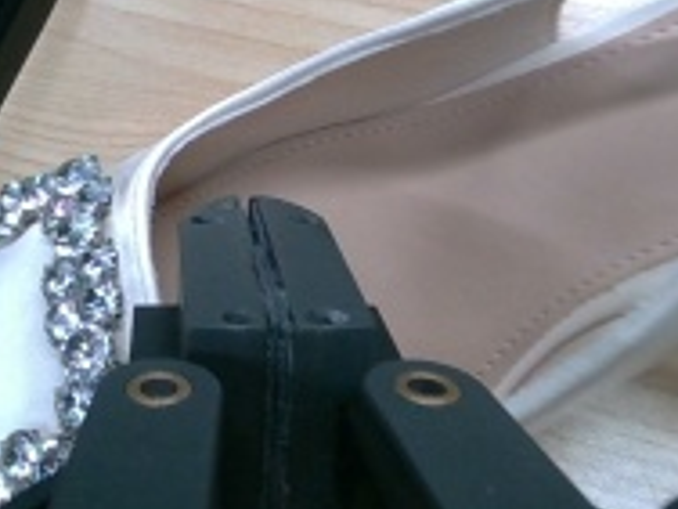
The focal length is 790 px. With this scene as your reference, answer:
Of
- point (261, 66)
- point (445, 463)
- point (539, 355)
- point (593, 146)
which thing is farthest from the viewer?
point (261, 66)

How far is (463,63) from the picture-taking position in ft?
0.524

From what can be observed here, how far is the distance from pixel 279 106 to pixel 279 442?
85 mm

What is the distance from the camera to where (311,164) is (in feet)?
0.530

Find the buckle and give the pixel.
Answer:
(16,333)

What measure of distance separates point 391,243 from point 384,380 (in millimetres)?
77

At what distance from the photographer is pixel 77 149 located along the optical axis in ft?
0.573

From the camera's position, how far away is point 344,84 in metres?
0.152

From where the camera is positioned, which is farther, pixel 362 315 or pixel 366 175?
pixel 366 175

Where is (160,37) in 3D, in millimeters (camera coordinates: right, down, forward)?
(-44, -54, 189)

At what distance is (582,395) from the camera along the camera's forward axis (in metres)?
0.135

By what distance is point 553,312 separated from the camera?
140mm

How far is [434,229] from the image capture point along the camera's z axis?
15.3 cm

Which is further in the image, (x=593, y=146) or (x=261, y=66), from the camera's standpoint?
(x=261, y=66)

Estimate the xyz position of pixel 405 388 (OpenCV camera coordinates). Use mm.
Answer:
(6, 12, 76)

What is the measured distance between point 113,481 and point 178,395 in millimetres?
13

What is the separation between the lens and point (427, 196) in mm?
157
